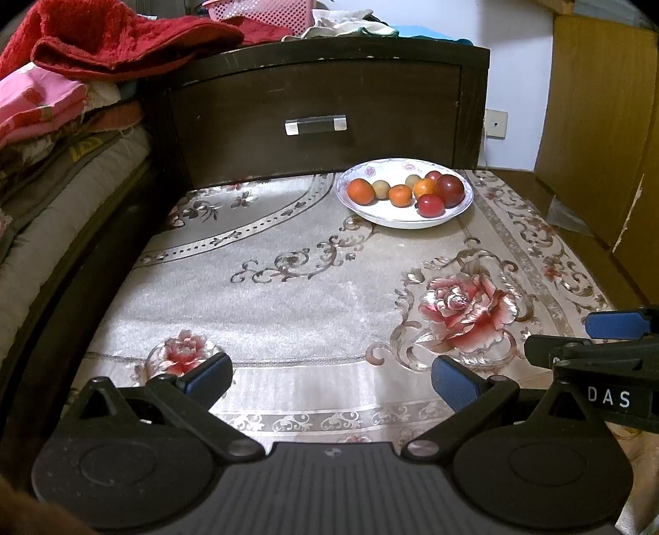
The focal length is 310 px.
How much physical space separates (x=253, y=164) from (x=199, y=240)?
0.164 m

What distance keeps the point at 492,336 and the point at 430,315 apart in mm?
60

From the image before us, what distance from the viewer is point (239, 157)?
44.8cm

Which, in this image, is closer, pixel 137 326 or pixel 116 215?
pixel 137 326

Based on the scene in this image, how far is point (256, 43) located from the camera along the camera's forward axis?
0.381m

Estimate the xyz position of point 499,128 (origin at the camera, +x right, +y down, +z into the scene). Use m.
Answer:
(0.521, -0.483, 0.753)

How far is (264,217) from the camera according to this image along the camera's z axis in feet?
1.338

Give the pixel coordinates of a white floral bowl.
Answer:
(406, 219)

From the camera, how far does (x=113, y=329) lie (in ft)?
0.892

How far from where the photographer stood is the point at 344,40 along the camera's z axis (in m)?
0.320

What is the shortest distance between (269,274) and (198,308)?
0.085 meters

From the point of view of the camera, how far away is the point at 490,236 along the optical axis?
0.339m

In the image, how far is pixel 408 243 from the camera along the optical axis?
34.3 centimetres

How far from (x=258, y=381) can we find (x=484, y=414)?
0.195 m

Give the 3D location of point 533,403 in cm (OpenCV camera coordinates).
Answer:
(6.6, 3.9, 7.8)

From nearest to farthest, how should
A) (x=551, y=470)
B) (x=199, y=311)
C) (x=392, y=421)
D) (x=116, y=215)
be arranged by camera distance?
(x=551, y=470) < (x=392, y=421) < (x=199, y=311) < (x=116, y=215)

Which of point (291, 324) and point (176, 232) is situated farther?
point (176, 232)

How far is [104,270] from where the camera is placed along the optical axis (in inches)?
12.05
